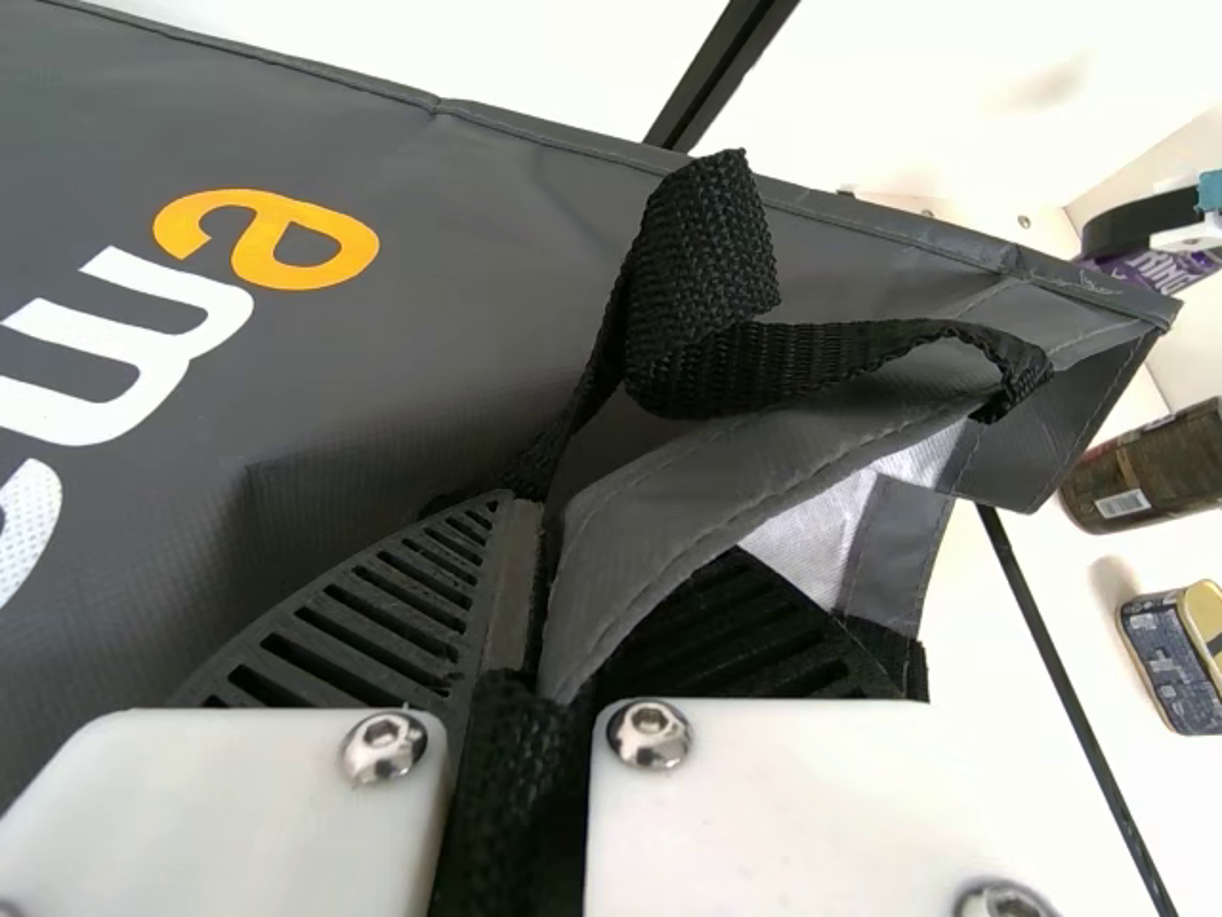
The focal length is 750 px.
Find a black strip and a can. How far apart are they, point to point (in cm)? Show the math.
Black strip: at (728, 56), depth ≈ 39.7 cm
Can: at (1169, 629), depth ≈ 49.1 cm
Offset across the image ≈ 45.3 cm
Depth offset = 49.1 - 39.7 = 9.4 cm
Total distance = √(offset across the image² + depth offset²) = √(45.3² + 9.4²) = 46.3 cm
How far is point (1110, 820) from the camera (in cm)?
42.9
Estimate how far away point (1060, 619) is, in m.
0.493
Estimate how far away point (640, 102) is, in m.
0.412
